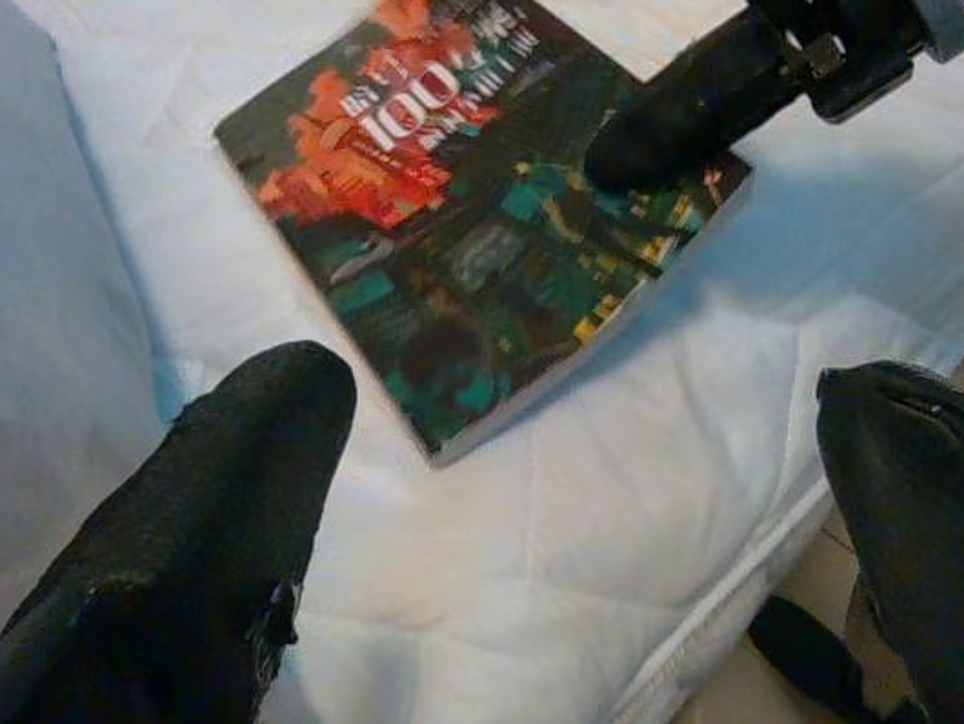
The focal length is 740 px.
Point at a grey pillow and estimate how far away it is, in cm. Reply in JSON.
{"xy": [44, 419], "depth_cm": 17.0}
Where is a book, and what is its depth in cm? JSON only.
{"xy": [411, 159], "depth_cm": 33.0}
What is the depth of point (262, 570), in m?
0.07
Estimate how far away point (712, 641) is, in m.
0.30
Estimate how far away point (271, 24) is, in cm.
41.1
